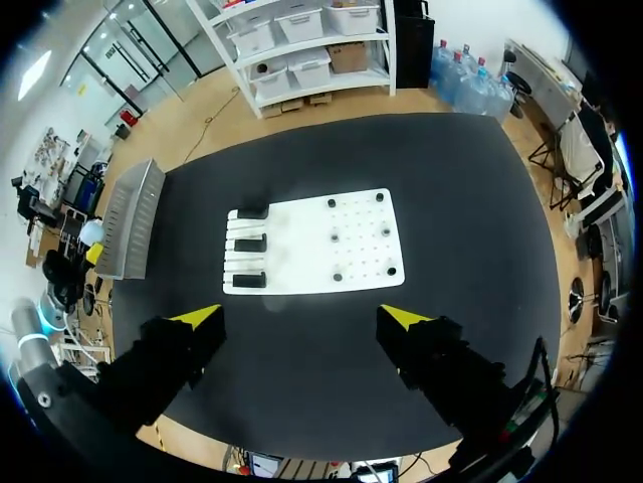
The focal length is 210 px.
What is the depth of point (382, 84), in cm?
128.8
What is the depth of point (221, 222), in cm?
39.8
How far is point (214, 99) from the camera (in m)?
1.959
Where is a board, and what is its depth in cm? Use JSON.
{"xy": [342, 247], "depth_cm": 32.3}
